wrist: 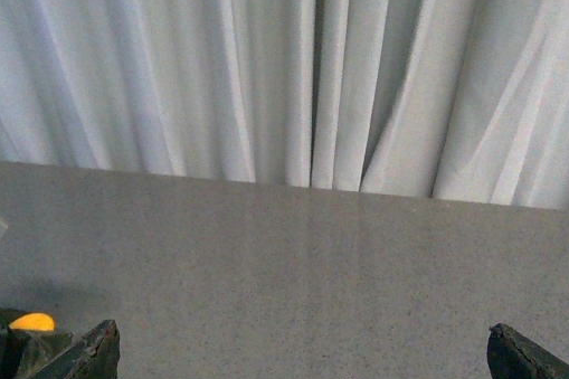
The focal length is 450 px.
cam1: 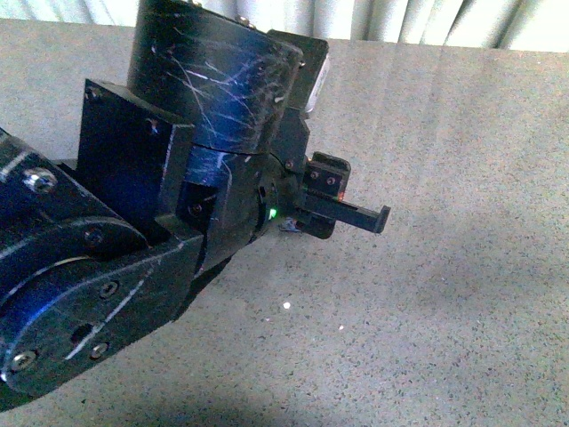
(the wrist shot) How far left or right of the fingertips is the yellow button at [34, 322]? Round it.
It's 18 centimeters to the left.

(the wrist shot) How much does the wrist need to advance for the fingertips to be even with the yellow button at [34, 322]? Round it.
Something like 17 centimeters.

